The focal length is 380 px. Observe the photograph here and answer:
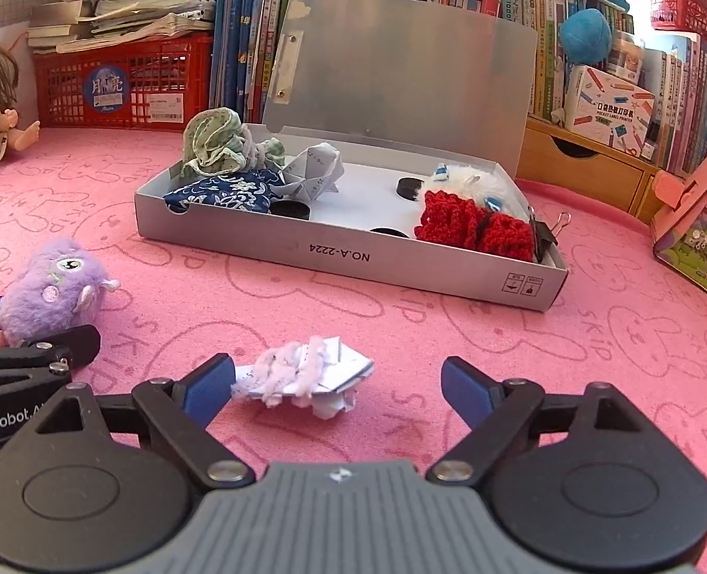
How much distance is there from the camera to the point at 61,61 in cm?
42.3

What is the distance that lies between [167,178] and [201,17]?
0.850 ft

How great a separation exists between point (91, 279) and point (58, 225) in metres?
0.145

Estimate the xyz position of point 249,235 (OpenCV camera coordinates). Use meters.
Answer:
(-0.065, -0.032, 0.237)

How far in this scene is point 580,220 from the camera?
1.351 ft

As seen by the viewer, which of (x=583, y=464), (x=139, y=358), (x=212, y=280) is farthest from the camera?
(x=212, y=280)

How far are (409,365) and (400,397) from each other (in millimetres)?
22

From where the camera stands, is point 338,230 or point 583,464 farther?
point 338,230

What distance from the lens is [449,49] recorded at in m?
0.391

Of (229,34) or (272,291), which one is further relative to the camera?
(229,34)

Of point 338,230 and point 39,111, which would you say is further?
point 39,111

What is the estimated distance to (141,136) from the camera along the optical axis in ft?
1.478

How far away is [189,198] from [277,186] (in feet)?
0.280

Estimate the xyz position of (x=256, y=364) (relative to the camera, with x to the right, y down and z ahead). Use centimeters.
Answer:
(-4.0, 3.2, 15.6)

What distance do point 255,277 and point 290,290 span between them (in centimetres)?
2.5

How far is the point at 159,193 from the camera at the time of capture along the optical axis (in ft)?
0.853

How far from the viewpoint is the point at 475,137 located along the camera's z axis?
42.1cm

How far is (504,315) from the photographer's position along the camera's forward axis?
0.242 metres

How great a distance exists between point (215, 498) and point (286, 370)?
98 mm

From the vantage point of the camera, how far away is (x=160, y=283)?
217mm

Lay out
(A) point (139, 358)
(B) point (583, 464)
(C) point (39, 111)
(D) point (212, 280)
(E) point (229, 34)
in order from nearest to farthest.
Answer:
1. (B) point (583, 464)
2. (A) point (139, 358)
3. (D) point (212, 280)
4. (E) point (229, 34)
5. (C) point (39, 111)

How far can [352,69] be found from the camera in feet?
1.369

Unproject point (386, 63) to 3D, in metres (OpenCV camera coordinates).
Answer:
(0.042, -0.270, 0.411)
